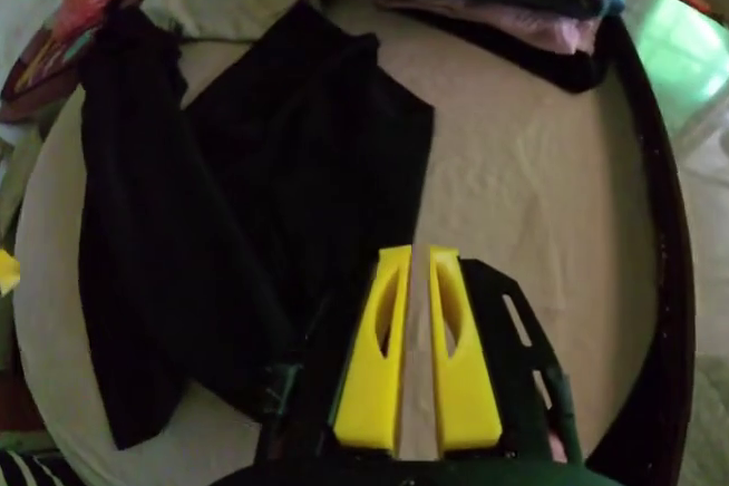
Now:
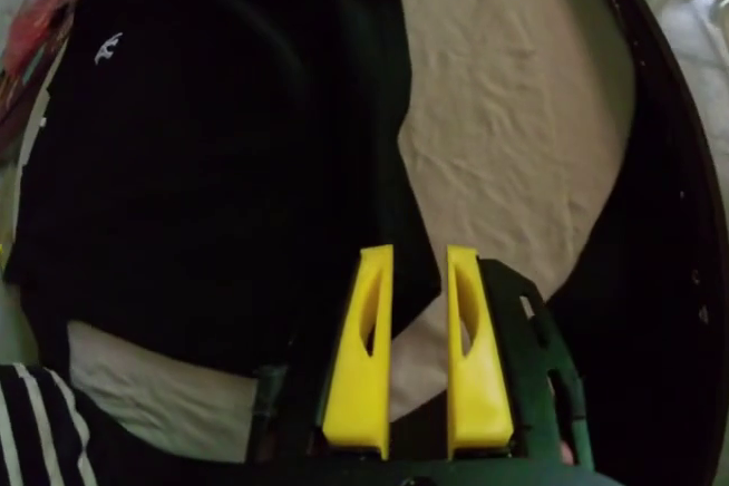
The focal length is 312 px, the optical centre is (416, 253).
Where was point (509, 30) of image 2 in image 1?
[546, 279]
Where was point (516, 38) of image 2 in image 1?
[549, 290]
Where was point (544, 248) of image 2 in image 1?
out of view
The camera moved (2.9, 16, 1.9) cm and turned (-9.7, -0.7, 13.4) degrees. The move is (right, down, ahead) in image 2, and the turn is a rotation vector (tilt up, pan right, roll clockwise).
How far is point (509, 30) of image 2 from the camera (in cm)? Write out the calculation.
Match in image 1: (546, 279)
Lens distortion: too large to triangulate
Depth by eye ≈ 24.5 cm
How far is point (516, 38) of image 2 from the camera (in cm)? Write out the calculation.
Match in image 1: (549, 290)
Lens distortion: too large to triangulate
Depth by eye ≈ 24.4 cm
